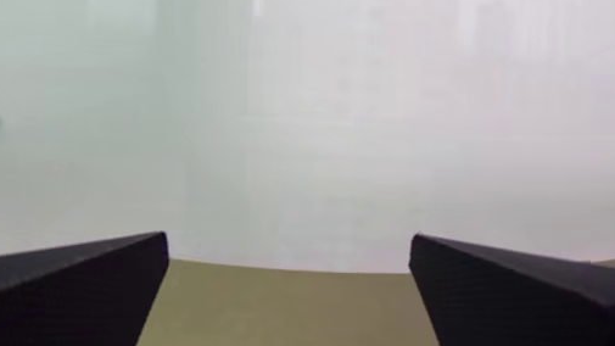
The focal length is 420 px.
Prompt: What's the depth of the spot at pixel column 143, row 94 in this frame?
Response: Approx. 52.0 cm

Prompt: I'd like the distance from the camera to the spot at pixel column 531, row 11.
Response: Approx. 51.5 cm

Prompt: Okay, the spot at pixel column 460, row 212 versus the spot at pixel column 122, row 40: which one's closer to the camera?
Response: The spot at pixel column 122, row 40

Prompt: How far is it from the spot at pixel column 32, row 45 over to the spot at pixel column 122, row 40?
Response: Approx. 14.8 cm

Prompt: Please report the distance between the lens and the spot at pixel column 32, row 45.
Response: Approx. 48.5 cm

Prompt: Please tell me the depth of the spot at pixel column 111, row 218 as seen from the camera.
Response: Approx. 57.0 cm

